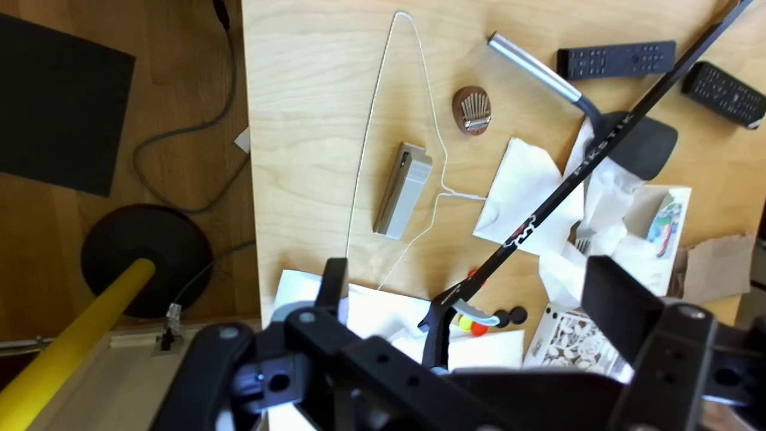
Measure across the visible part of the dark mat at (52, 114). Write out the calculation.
Physical size ≈ 40.0 cm
Endpoints: (40, 181), (68, 34)
Apparent size = √((68 - 40)² + (181 - 34)²) = 150 px
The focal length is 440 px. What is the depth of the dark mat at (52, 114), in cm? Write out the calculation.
Depth = focal length × physical size / apparent size = 440 × 40.0 / 150 = 117.3 cm
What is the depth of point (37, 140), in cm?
117.3
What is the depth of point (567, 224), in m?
0.705
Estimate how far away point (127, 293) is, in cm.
111.7
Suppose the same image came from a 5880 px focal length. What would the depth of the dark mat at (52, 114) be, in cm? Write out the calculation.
Depth = focal length × physical size / apparent size = 5880 × 40.0 / 150 = 1568.0 cm
